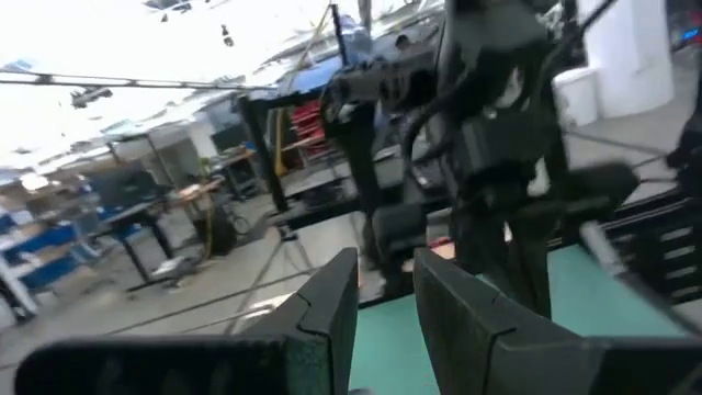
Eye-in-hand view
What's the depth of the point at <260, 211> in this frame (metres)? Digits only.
5.744

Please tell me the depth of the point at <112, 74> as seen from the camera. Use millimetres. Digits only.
3816

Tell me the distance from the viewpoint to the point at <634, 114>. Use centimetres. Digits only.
386.5

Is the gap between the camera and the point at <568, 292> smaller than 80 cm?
Yes

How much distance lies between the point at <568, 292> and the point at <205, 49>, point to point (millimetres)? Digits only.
5103

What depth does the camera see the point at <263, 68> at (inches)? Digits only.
185.3

